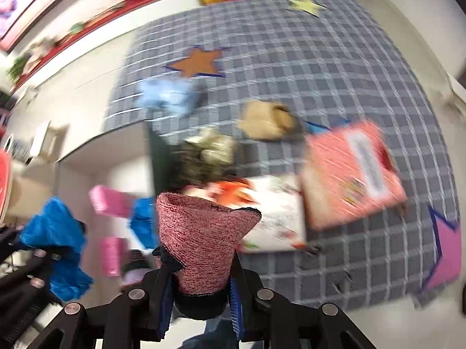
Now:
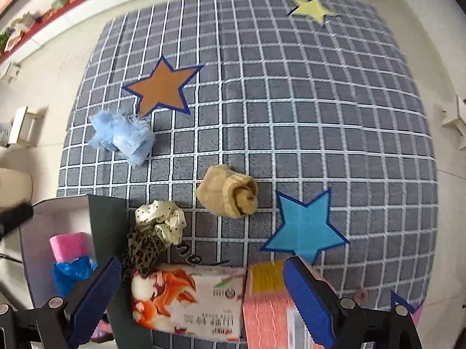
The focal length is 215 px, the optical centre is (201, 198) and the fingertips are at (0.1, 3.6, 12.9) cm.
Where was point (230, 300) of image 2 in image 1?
[291, 196]
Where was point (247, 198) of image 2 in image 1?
[285, 115]
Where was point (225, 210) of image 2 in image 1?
[267, 129]
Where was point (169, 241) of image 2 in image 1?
[220, 160]
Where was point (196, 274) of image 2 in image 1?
[251, 178]
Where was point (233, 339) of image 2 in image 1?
[299, 244]
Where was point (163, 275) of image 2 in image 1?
[217, 184]
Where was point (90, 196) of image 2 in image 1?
[146, 122]
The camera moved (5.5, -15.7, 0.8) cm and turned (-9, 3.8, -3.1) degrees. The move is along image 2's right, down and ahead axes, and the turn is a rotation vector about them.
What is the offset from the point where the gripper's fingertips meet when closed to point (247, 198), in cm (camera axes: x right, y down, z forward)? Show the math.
Same point in image 1: (285, 115)
Lens distortion: too large to triangulate
Depth by eye ≈ 25.3 cm
Right of the camera = (x - centre x) * depth / focal length = (247 - 201) * 25.3 / 215 = 5.4 cm
Down from the camera = (y - centre y) * depth / focal length = (198 - 198) * 25.3 / 215 = 0.0 cm
Offset = (right, down, depth) - fingertips = (5.4, 0.0, 25.3) - (0.1, 3.6, 12.9) = (5.3, -3.6, 12.4) cm
Is that point where the fingertips would close? no
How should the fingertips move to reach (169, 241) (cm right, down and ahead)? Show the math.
Same point in image 1: (220, 160)
Lens distortion: small
Without the rotation = (220, 160) rotated by (9, -3.8, 3.1) degrees = (209, 125)
Parallax in y = 125 - 241 = -116 px
Pixels from centre = 125 - 198 = -73 px
Depth = (focal length * move down - pixels from centre * move ahead) / parallax = (215 * (-15.7) - (-73) * 0.8) / (-116) = (-3375.5 - (-58.4)) / (-116) = -3317.1 / (-116) = 28.6 cm
Right of the camera ≈ -4.4 cm
Down from the camera ≈ 5.8 cm
Offset = (right, down, depth) - fingertips = (-4.4, 5.8, 28.6) - (0.1, 3.6, 12.9) = (-4.5, 2.2, 15.7) cm
Is that point where the fingertips would close? no
